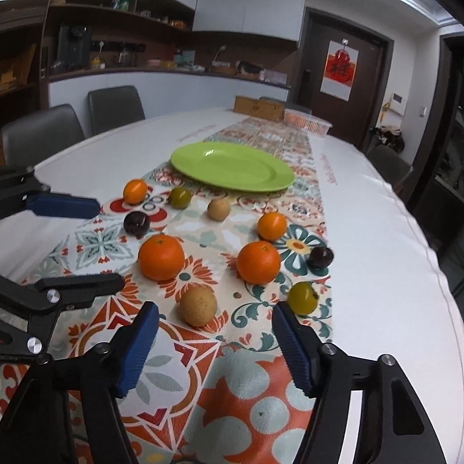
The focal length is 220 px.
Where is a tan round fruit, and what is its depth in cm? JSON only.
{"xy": [197, 305], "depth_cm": 15.0}
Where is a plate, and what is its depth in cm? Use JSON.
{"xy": [223, 165], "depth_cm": 38.7}
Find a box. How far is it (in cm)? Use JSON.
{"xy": [268, 110], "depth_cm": 95.0}
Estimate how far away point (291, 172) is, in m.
0.368
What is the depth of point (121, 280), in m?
0.123
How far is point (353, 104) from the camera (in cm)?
169.1
